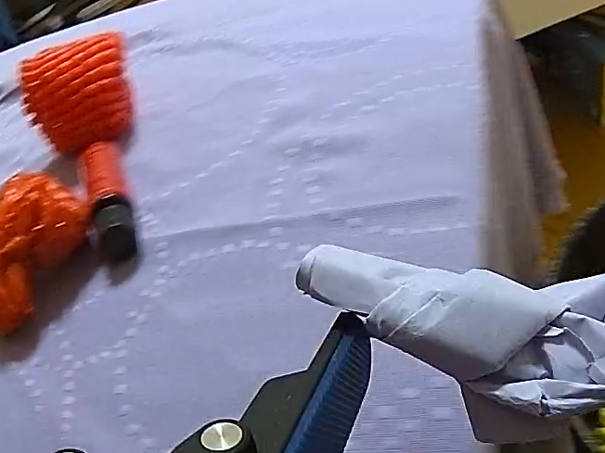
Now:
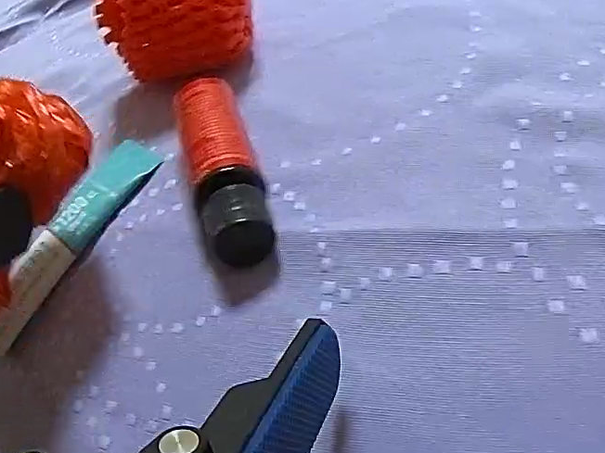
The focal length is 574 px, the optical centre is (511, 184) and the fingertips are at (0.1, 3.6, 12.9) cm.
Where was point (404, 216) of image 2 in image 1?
[211, 220]
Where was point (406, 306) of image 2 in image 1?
[204, 275]
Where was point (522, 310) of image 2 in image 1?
[269, 270]
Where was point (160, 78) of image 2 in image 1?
[70, 149]
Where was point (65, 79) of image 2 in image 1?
[6, 157]
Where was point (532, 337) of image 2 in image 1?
[271, 288]
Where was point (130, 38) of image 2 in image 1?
[47, 121]
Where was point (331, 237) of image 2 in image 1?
[169, 238]
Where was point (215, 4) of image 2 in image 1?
[102, 91]
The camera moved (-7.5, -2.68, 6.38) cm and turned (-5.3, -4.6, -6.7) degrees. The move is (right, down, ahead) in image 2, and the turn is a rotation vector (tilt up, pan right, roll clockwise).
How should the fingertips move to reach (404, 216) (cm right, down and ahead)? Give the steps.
Match in image 1: (211, 220)
Lens distortion: too large to triangulate
Estimated depth ≈ 15.5 cm
Right of the camera = (x - centre x) * depth / focal length = (404 - 511) * 15.5 / 574 = -2.9 cm
Down from the camera = (y - centre y) * depth / focal length = (216 - 184) * 15.5 / 574 = 0.9 cm
Offset = (right, down, depth) - fingertips = (-2.9, 0.9, 15.5) - (0.1, 3.6, 12.9) = (-3.0, -2.7, 2.6) cm
Would the fingertips close on that exact spot? no
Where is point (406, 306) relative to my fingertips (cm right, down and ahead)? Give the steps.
Match in image 1: (204, 275)
Lens distortion: too large to triangulate
Estimated depth ≈ 13.7 cm
Right of the camera = (x - centre x) * depth / focal length = (406 - 511) * 13.7 / 574 = -2.5 cm
Down from the camera = (y - centre y) * depth / focal length = (306 - 184) * 13.7 / 574 = 2.9 cm
Offset = (right, down, depth) - fingertips = (-2.5, 2.9, 13.7) - (0.1, 3.6, 12.9) = (-2.6, -0.7, 0.8) cm
Would the fingertips close on that exact spot? maybe
